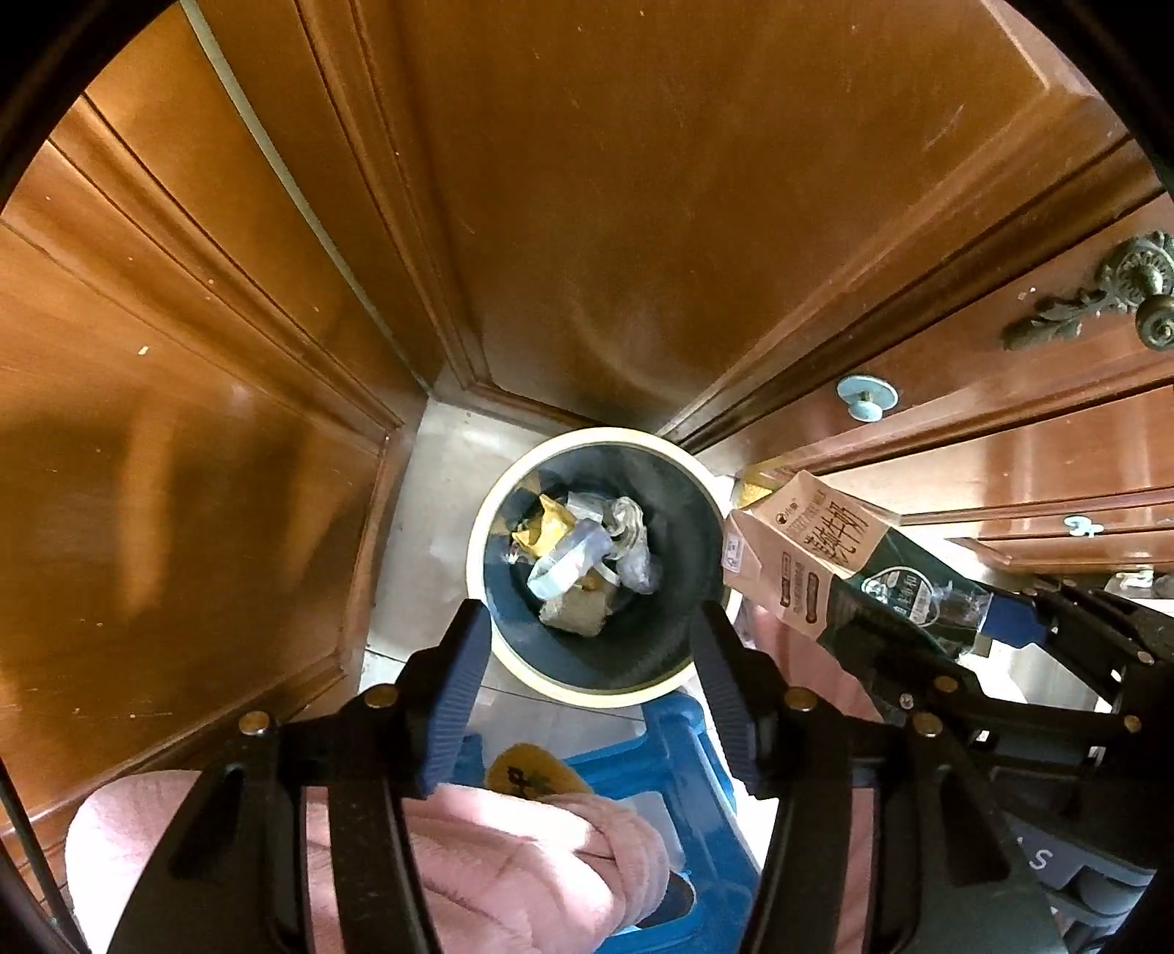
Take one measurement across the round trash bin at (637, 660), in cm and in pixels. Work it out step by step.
Actual size ≈ 24.1 cm
Edges: (583, 430), (618, 707)
Size in pixels = √((618 - 583)² + (707 - 430)²) = 279 px
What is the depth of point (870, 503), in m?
0.492
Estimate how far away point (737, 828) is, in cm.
32.4
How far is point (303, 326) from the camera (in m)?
0.232
